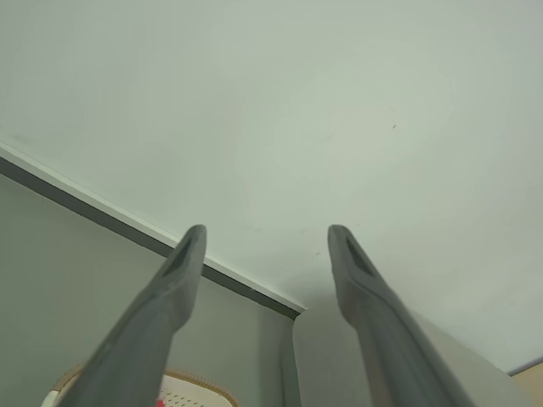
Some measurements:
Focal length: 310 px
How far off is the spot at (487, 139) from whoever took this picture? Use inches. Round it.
The spot at (487, 139) has a depth from the camera of 25 in.

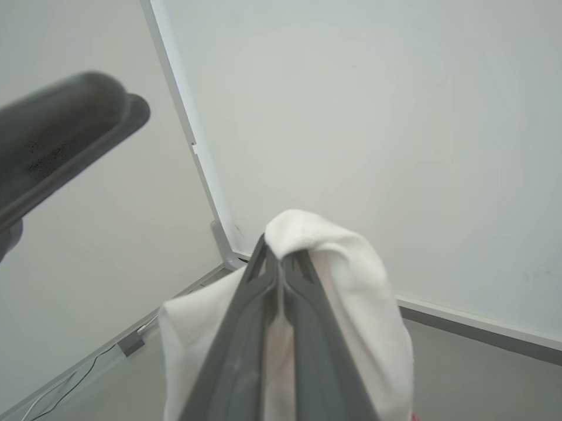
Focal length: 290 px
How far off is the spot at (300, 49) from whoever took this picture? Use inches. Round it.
The spot at (300, 49) has a depth from the camera of 24 in.

